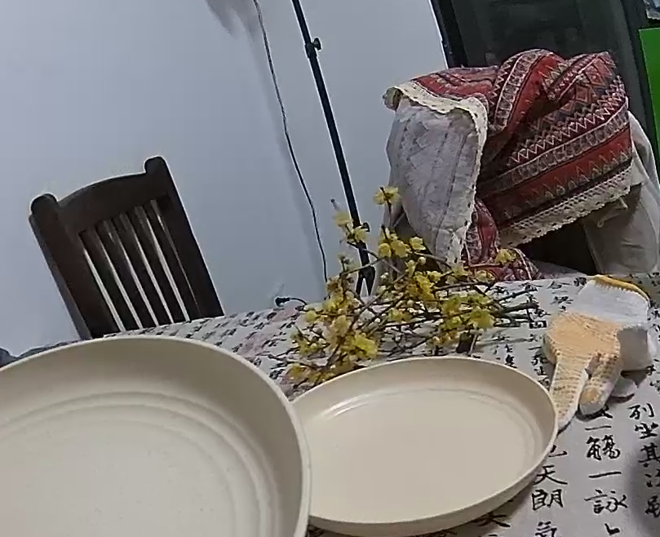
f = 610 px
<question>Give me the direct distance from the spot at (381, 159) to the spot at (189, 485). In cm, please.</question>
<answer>177.5 cm</answer>
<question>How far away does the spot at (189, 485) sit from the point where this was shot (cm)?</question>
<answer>17.7 cm</answer>
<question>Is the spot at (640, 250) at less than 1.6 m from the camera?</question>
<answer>Yes</answer>
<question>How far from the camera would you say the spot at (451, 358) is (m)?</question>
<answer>0.463 m</answer>
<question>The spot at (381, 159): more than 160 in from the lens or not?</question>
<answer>No</answer>
